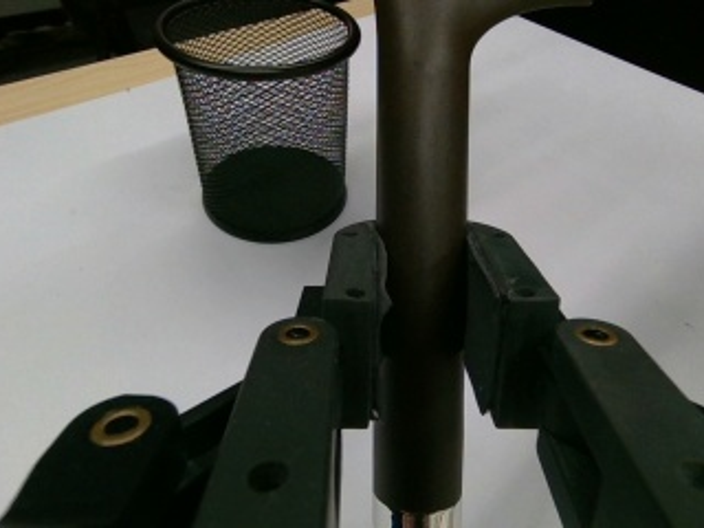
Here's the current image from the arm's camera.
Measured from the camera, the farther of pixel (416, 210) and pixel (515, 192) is pixel (515, 192).
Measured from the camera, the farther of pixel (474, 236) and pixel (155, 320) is pixel (155, 320).
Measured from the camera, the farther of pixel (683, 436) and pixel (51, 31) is pixel (51, 31).
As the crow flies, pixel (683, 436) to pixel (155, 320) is 21.8 cm.
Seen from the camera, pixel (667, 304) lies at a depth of 24.2 cm.
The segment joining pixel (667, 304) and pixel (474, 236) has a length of 20.5 cm.
